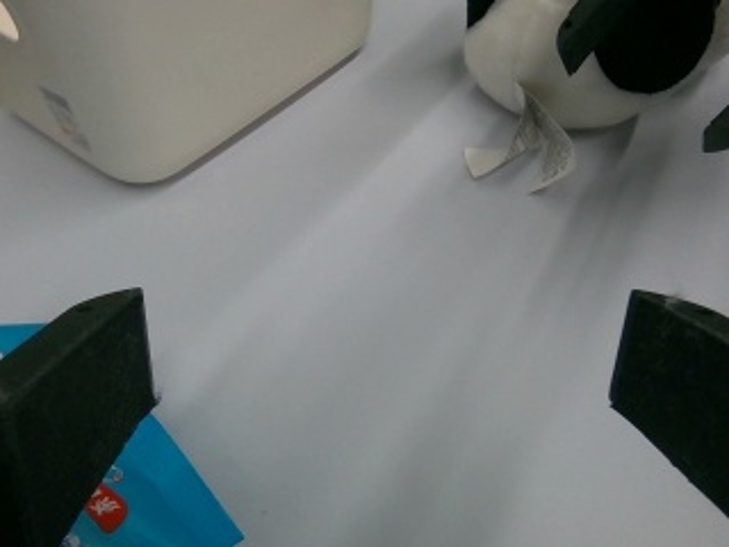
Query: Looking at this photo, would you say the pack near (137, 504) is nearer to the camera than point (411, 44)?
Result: yes
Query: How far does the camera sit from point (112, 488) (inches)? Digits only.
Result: 5.9
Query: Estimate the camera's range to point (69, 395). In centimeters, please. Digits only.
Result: 6.7
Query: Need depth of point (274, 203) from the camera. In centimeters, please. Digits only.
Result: 29.1
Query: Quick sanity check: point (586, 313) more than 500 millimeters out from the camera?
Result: no
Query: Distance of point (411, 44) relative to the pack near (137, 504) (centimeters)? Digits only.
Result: 38.1
